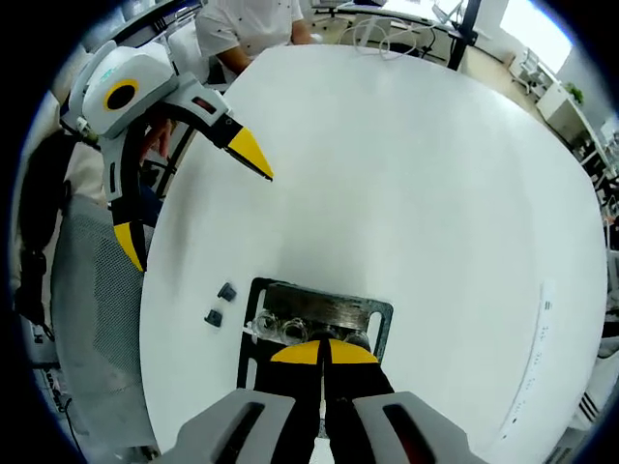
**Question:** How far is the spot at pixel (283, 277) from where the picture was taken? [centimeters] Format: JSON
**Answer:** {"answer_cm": 19.7}

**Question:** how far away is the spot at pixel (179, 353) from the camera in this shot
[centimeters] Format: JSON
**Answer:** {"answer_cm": 18.5}

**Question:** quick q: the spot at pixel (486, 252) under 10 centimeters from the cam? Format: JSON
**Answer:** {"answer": false}

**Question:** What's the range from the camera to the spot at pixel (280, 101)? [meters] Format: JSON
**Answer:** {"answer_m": 0.255}

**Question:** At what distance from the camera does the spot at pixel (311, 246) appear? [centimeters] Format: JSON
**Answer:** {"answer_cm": 20.1}

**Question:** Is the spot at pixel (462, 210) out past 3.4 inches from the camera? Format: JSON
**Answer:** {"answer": true}

